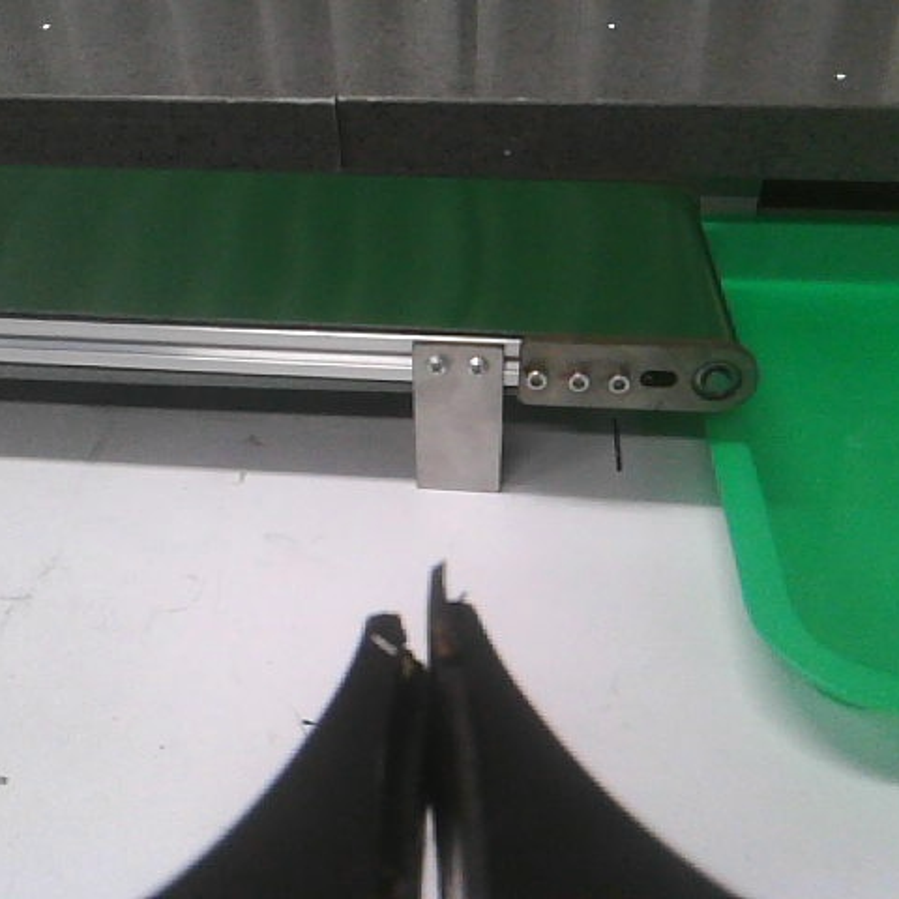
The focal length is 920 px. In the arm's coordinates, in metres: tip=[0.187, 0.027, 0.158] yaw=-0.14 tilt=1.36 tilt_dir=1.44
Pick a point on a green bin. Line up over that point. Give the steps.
Green bin: pixel (881, 487)
Where the gripper would land: below the picture
Gap right in the picture ≈ 0.176 m
Gap up in the picture ≈ 0.214 m
Picture right, in the arm's axes = (cos(yaw), sin(yaw)) = (cos(-0.14), sin(-0.14)) = (0.990, -0.140)
Picture up, in the arm's axes = (-sin(yaw), cos(yaw)) = (0.140, 0.990)
Move = gap right × picture right + gap up × picture up = 0.176 × (0.990, -0.140) + 0.214 × (0.140, 0.990) = (0.204, 0.187) m
Goal = tip + move = (0.187, 0.027) + (0.204, 0.187) = (0.391, 0.214) m
Distance to move = √(0.204² + 0.187²) = 0.277 m
Already lined up (within 0.02 m)? 0.277 ≥ 0.02, so no
